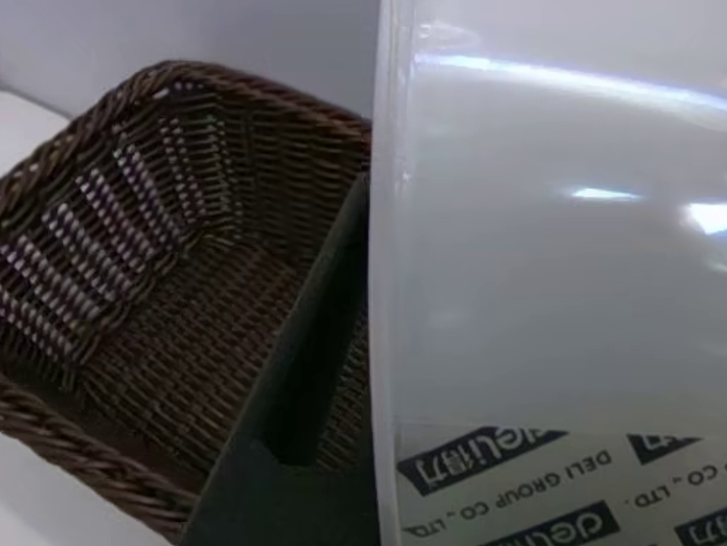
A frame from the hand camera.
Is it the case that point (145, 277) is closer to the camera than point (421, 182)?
no
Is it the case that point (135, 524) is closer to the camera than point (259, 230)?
yes
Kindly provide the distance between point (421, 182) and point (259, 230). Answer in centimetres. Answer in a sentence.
The segment joining point (421, 182) and point (259, 230) has a length of 45.7 centimetres.
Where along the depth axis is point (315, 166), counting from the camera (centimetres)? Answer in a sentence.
Relative to the camera, point (315, 166) sits at a depth of 45.5 centimetres.
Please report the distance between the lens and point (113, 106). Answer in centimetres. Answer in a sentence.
The distance from the camera to point (113, 106) is 46.1 centimetres.
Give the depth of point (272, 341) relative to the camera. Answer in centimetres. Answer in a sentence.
Point (272, 341) has a depth from the camera of 47.8 centimetres.
